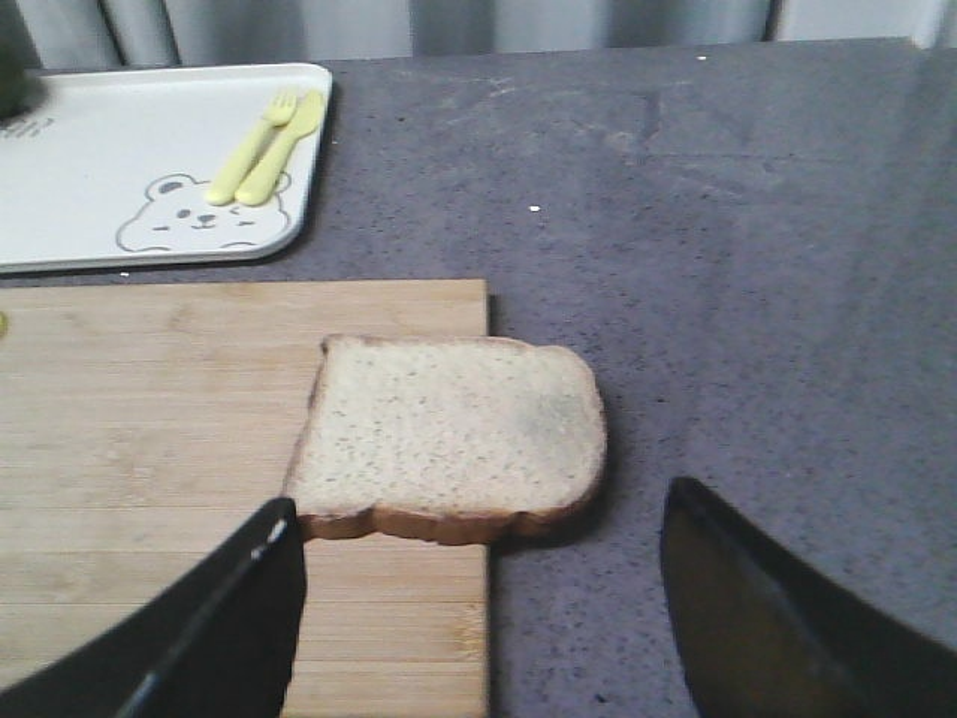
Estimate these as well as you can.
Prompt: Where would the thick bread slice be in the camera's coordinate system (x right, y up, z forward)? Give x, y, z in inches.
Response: [-0.6, -1.7, 12.7]

